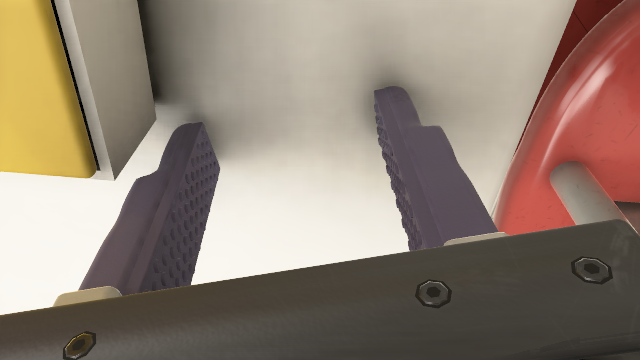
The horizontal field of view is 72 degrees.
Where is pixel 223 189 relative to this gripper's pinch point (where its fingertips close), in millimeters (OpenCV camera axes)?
(-28, 21, 20)

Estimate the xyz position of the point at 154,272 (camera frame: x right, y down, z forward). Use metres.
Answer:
(-0.036, 0.020, 0.096)

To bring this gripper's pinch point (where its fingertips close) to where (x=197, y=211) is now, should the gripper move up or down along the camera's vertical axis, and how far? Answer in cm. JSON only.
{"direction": "down", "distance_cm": 2.6}

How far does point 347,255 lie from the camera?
192 millimetres

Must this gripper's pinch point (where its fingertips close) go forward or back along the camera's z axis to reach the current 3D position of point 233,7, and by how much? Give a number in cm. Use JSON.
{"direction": "back", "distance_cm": 2.1}

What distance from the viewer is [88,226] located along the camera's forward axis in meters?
0.187

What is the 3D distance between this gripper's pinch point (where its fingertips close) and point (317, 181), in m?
0.025

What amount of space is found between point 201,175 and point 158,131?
35 mm

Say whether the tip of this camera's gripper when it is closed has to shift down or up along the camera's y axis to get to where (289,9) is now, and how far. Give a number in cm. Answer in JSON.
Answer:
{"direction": "up", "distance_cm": 3.4}

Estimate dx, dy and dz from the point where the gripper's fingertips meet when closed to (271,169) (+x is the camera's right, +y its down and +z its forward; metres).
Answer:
(-0.009, 0.013, 0.014)

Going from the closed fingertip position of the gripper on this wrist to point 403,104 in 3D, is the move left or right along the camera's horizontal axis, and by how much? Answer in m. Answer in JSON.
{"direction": "right", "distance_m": 0.034}

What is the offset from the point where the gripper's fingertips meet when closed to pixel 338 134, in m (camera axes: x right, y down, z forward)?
(0.016, 0.001, 0.004)

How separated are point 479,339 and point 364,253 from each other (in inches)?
5.43

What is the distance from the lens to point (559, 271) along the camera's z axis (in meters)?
0.059

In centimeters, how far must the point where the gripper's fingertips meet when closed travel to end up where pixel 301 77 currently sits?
1.9

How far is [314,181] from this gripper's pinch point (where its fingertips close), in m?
0.025

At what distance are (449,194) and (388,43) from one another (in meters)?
0.061

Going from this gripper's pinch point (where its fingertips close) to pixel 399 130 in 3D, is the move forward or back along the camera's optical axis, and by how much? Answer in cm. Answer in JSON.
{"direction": "back", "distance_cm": 3.1}

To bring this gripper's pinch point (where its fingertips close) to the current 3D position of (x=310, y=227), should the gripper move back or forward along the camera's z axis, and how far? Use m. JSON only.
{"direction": "forward", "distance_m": 0.031}

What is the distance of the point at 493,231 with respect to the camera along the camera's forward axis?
8.4 cm
